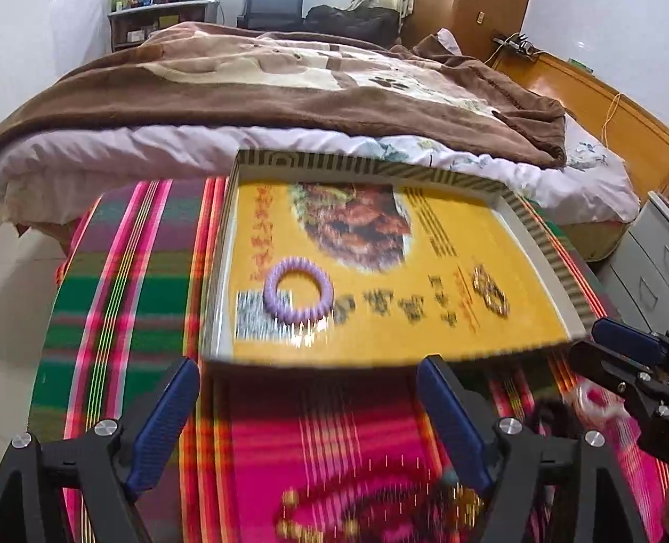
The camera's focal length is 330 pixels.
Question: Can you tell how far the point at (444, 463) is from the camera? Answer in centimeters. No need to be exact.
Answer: 17 centimeters from the camera.

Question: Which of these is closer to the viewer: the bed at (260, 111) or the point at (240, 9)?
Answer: It's the bed at (260, 111).

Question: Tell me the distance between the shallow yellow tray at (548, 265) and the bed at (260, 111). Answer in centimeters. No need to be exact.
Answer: They're about 52 centimeters apart.

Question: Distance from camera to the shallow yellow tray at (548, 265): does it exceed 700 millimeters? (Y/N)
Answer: N

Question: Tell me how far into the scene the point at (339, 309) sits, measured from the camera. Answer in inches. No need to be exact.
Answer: About 9 inches from the camera.

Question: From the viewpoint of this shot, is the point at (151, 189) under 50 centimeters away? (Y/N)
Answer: Y

